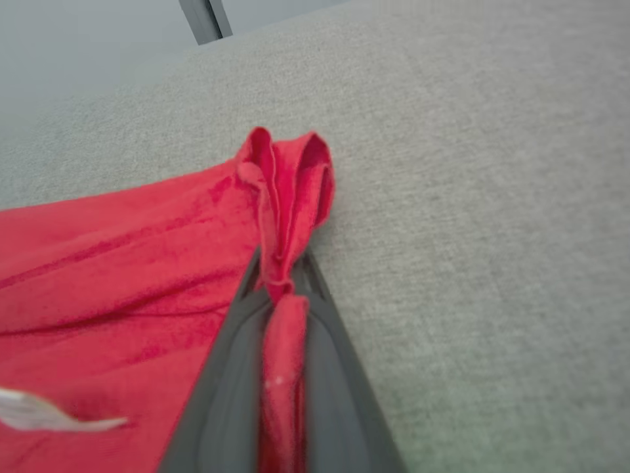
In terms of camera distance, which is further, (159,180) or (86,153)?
(86,153)

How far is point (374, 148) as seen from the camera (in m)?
0.137

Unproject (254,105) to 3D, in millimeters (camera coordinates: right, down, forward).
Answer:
(-33, -72, 171)

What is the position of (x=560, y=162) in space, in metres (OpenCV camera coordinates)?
(0.088, -0.026, 0.119)

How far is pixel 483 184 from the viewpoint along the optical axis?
118mm

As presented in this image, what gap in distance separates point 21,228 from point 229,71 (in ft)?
0.498

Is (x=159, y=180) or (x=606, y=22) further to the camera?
(x=606, y=22)

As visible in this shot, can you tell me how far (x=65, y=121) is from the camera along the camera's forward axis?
21.0 centimetres

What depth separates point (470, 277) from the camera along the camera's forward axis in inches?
3.93

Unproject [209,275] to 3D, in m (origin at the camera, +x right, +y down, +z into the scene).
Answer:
(-0.035, 0.013, 0.102)

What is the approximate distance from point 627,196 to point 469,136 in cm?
5.4

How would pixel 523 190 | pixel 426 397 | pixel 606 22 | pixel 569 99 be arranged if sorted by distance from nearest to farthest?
pixel 426 397 → pixel 523 190 → pixel 569 99 → pixel 606 22

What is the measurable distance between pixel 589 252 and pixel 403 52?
0.455 ft

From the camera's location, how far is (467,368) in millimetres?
87

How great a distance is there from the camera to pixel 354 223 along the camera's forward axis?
0.381ft

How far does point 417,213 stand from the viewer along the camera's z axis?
11.5 cm

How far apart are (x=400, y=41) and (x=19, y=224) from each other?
0.731ft

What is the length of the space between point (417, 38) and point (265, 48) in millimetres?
101

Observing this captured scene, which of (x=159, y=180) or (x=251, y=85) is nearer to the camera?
(x=159, y=180)

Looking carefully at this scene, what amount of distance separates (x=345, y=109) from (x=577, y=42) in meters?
0.121

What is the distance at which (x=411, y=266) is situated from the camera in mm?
104

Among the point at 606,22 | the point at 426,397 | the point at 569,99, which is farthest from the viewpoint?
the point at 606,22

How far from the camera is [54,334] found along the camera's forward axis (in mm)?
101
